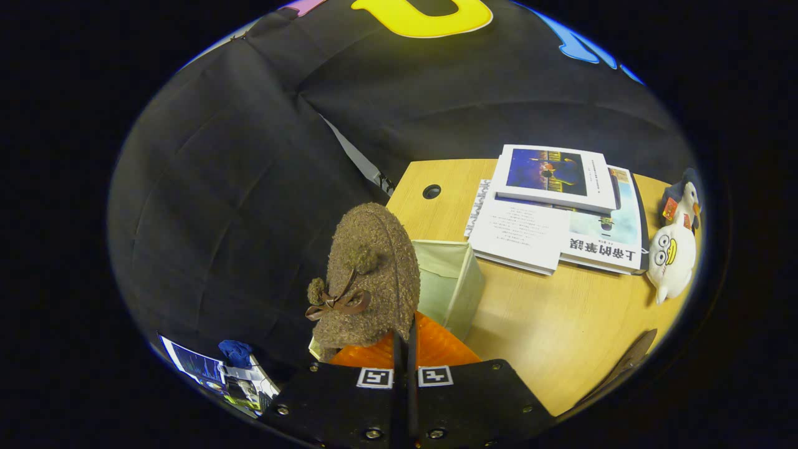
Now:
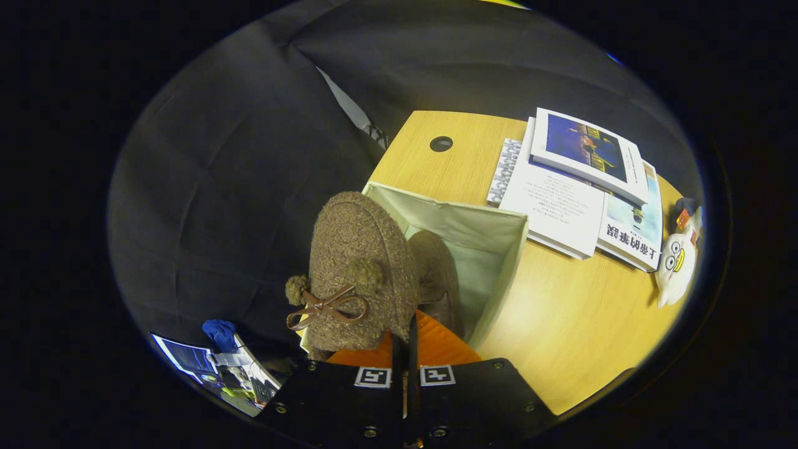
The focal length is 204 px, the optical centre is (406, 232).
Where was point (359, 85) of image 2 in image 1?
[363, 140]
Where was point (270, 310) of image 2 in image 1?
[288, 336]
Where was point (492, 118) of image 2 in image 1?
[474, 162]
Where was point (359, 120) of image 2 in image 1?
[368, 171]
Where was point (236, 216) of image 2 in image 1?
[262, 252]
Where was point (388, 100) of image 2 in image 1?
[389, 152]
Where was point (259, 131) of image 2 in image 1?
[281, 180]
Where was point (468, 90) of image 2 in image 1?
[451, 139]
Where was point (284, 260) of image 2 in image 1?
[304, 295]
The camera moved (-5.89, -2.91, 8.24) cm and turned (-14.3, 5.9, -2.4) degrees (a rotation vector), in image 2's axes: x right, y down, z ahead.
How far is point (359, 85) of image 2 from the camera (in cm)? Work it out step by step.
Match in image 1: (363, 140)
Lens distortion: too large to triangulate
Estimated depth ~ 51.2 cm
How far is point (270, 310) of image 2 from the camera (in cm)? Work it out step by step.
Match in image 1: (288, 336)
Lens distortion: too large to triangulate
Estimated depth ~ 70.1 cm
